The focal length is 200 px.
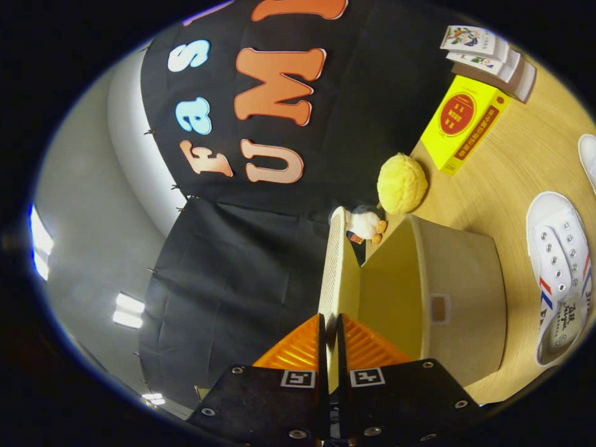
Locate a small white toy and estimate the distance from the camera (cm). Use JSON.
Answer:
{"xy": [365, 226], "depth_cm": 72.5}

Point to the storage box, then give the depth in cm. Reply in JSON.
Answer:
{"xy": [457, 292], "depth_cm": 15.4}

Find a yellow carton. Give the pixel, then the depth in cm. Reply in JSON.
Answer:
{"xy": [464, 124], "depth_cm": 25.7}

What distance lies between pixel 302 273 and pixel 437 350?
1.06m

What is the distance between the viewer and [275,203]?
128.6 cm

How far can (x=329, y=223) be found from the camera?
1324mm

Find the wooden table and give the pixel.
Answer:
[500,180]

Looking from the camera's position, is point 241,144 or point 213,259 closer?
point 241,144

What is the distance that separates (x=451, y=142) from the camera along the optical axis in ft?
1.02

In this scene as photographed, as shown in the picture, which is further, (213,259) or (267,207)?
(267,207)

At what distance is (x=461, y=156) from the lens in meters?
0.30

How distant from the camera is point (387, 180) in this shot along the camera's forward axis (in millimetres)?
484

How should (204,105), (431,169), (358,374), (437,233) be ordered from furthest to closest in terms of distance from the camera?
(204,105) → (431,169) → (437,233) → (358,374)

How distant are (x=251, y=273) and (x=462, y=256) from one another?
1100mm

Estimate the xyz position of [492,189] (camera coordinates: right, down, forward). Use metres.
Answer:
(0.324, -0.075, 0.222)

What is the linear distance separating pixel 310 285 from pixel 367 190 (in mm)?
677

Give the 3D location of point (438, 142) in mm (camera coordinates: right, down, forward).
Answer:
(324, -230, 365)

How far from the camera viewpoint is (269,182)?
111.9cm

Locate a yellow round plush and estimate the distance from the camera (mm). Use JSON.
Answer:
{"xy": [401, 184], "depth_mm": 451}

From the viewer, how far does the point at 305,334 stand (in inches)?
4.26

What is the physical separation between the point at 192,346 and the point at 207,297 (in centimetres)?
36.5

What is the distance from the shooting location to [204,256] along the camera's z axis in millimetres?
1181
